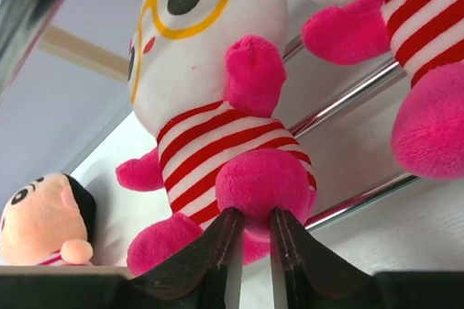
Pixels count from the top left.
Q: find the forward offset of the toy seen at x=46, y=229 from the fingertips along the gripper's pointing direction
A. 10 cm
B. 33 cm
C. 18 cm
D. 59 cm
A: A. 10 cm
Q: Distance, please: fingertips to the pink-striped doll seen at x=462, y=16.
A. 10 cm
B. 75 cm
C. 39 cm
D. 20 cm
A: A. 10 cm
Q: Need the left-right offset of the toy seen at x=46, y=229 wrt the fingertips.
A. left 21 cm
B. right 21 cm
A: A. left 21 cm
